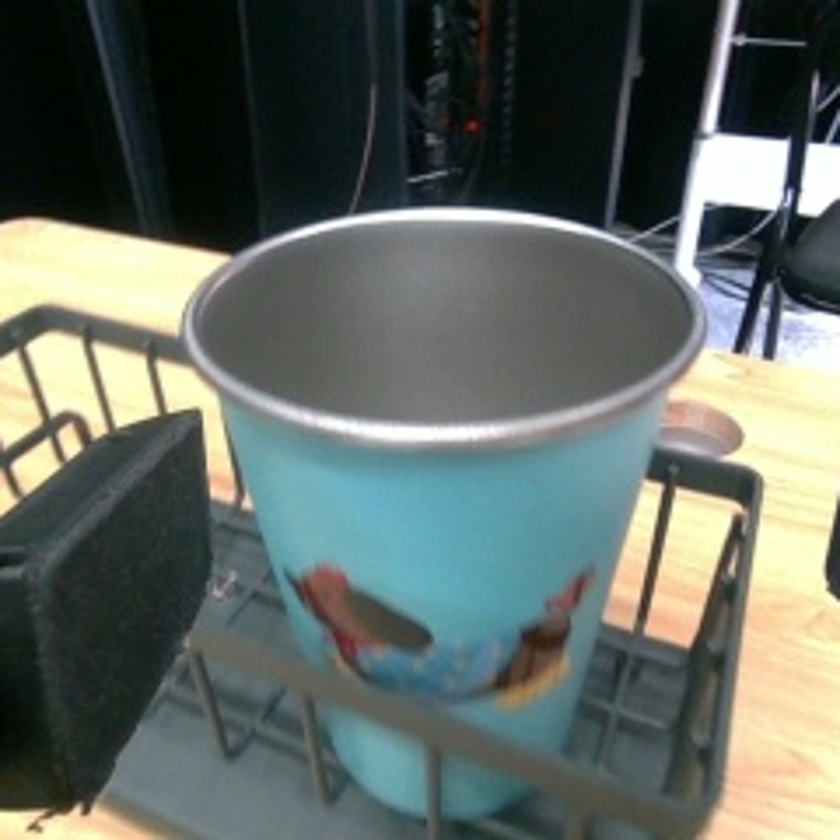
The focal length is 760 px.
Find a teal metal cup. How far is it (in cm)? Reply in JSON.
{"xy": [442, 351], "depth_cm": 17.2}
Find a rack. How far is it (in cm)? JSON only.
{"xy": [239, 775], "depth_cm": 20.4}
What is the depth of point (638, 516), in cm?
31.7
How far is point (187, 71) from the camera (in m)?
1.35
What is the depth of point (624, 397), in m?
0.10
